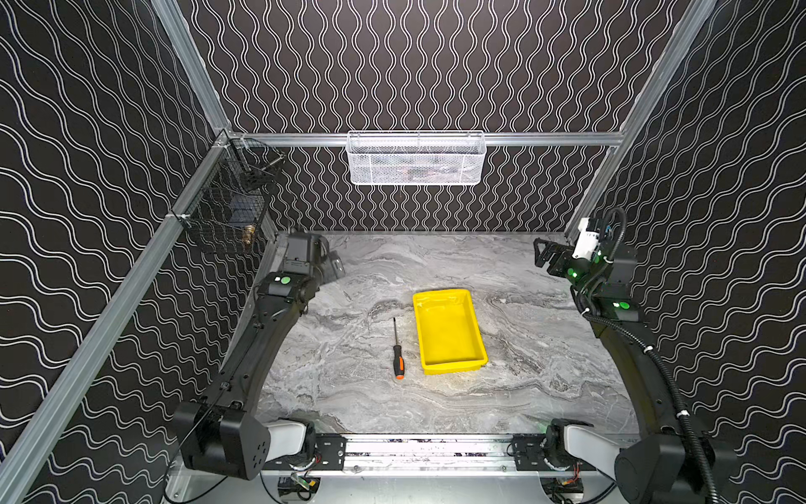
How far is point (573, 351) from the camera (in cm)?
92.6
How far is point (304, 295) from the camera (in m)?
0.55
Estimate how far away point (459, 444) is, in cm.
78.1
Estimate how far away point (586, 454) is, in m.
0.59
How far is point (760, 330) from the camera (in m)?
0.58
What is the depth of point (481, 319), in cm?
99.4
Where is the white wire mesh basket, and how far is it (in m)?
(426, 158), 0.616 m
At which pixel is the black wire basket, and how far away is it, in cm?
(226, 211), 95.8 cm
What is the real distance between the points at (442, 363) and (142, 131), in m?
0.86
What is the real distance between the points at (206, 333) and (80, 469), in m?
0.37
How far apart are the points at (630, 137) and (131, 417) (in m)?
1.43
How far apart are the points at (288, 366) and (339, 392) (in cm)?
17.3
